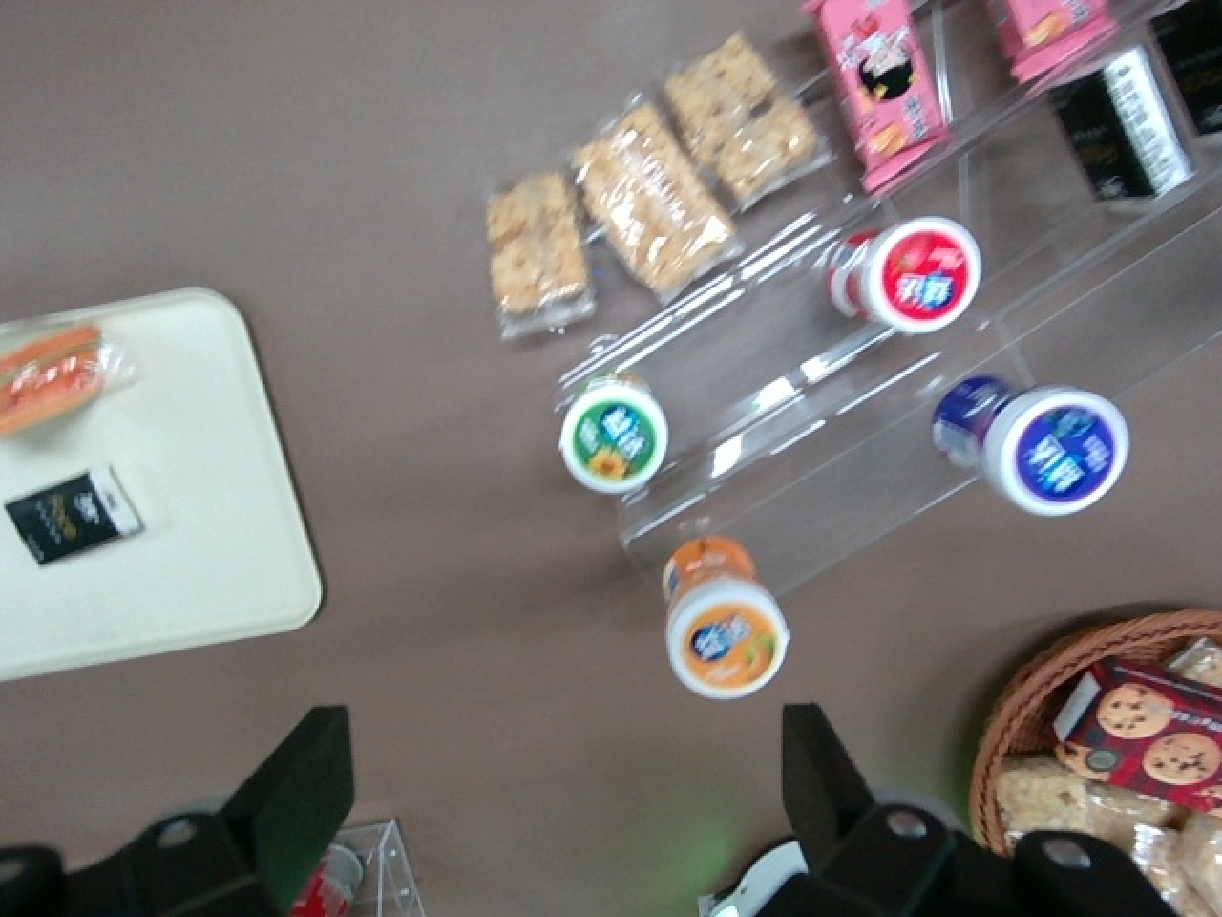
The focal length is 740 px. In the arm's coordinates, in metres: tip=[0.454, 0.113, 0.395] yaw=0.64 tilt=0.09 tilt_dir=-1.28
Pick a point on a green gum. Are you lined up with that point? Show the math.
Green gum: at (615, 438)
Where the gripper would land: (615, 468)
Gap right in the picture ≈ 0.001 m
Gap up in the picture ≈ 0.016 m
Picture right, in the arm's axes = (cos(yaw), sin(yaw)) = (cos(0.64), sin(0.64)) = (0.802, 0.597)
Picture up, in the arm's axes = (-sin(yaw), cos(yaw)) = (-0.597, 0.802)
Move = gap right · picture right + gap up · picture up = 0.001 · (0.802, 0.597) + 0.016 · (-0.597, 0.802) = (-0.009, 0.013) m
Target = tip + move = (0.454, 0.113) + (-0.009, 0.013) = (0.445, 0.126) m
Distance to move = √((-0.009)² + 0.013²) = 0.016 m
Lined up (within 0.02 m)? 0.016 < 0.02, so yes
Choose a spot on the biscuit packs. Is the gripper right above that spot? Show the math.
Biscuit packs: at (650, 182)
Where the gripper would land: (615, 468)
Gap right in the picture ≈ 0.022 m
Gap up in the picture ≈ 0.160 m
Picture right, in the arm's axes = (cos(yaw), sin(yaw)) = (cos(0.64), sin(0.64)) = (0.802, 0.597)
Picture up, in the arm's axes = (-sin(yaw), cos(yaw)) = (-0.597, 0.802)
Move = gap right · picture right + gap up · picture up = 0.022 · (0.802, 0.597) + 0.160 · (-0.597, 0.802) = (-0.078, 0.141) m
Target = tip + move = (0.454, 0.113) + (-0.078, 0.141) = (0.376, 0.254) m
Distance to move = √((-0.078)² + 0.141²) = 0.161 m
Lined up (within 0.02 m)? 0.161 ≥ 0.02, so no
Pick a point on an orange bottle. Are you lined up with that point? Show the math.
Orange bottle: at (722, 631)
Where the gripper would land: (615, 468)
Gap right in the picture ≈ 0.050 m
Gap up in the picture ≈ -0.066 m
Picture right, in the arm's axes = (cos(yaw), sin(yaw)) = (cos(0.64), sin(0.64)) = (0.802, 0.597)
Picture up, in the arm's axes = (-sin(yaw), cos(yaw)) = (-0.597, 0.802)
Move = gap right · picture right + gap up · picture up = 0.050 · (0.802, 0.597) + (-0.066) · (-0.597, 0.802) = (0.080, -0.023) m
Target = tip + move = (0.454, 0.113) + (0.080, -0.023) = (0.534, 0.090) m
Distance to move = √(0.080² + (-0.023)²) = 0.083 m
Lined up (within 0.02 m)? 0.083 ≥ 0.02, so no
